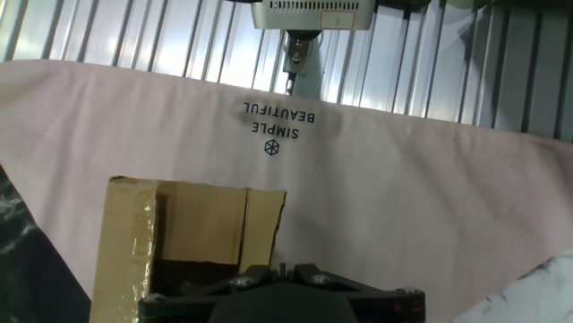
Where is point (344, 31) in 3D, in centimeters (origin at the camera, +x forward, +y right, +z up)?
(48.1, 6.5, 14.9)

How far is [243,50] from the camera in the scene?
0.475 meters

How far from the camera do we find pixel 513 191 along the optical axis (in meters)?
0.464

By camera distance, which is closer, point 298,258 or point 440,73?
point 298,258

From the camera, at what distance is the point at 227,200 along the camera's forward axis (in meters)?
0.293

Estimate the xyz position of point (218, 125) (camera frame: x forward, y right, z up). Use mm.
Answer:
(461, -80, 37)

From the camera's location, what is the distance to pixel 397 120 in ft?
1.537

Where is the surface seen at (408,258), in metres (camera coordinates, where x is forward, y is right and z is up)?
(0.454, 0.134, -0.113)

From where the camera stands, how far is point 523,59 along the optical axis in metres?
0.485

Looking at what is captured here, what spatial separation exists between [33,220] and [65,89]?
148mm

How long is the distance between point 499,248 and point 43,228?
1.653 feet

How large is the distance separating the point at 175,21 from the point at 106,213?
269 mm

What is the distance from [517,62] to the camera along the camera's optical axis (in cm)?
48.5

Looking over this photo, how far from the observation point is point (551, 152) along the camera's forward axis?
0.467 meters

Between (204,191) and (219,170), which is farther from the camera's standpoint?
(219,170)

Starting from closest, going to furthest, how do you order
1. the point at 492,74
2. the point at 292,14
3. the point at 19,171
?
the point at 292,14, the point at 19,171, the point at 492,74

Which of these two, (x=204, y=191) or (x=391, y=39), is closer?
(x=204, y=191)

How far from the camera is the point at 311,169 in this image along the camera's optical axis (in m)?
0.459

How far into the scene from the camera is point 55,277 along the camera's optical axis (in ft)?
1.432

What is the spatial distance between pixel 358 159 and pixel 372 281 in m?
0.136

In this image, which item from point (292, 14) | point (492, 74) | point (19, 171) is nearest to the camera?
point (292, 14)

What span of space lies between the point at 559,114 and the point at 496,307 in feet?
0.775

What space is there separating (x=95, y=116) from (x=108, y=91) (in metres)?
0.032
